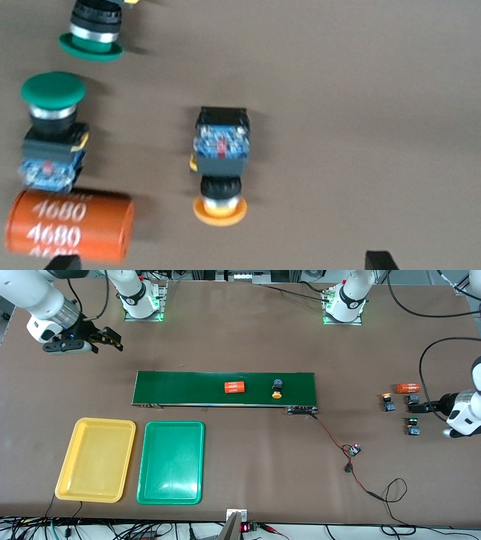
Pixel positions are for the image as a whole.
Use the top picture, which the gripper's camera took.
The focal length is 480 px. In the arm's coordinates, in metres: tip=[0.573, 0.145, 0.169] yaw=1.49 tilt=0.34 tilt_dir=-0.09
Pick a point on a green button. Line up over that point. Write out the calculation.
Green button: at (51, 132)
Where the gripper would land: (240, 63)
Offset right in the picture ~ -0.126 m
Offset up in the picture ~ -0.035 m
Picture right, in the arm's axes = (cos(yaw), sin(yaw)) = (cos(1.49), sin(1.49)) = (0.081, 0.997)
Picture up, in the arm's axes = (-sin(yaw), cos(yaw)) = (-0.997, 0.081)
Move = offset right * picture right + offset up * picture up = -0.126 * (0.081, 0.997) + (-0.035) * (-0.997, 0.081) = (0.025, -0.128) m
New position = tip + move = (0.573, 0.145) + (0.025, -0.128) = (0.598, 0.017) m
Distance to move = sqrt(0.025**2 + (-0.128)**2) = 0.130 m
Lined up to begin with (within 0.02 m)? 0.130 >= 0.02, so no
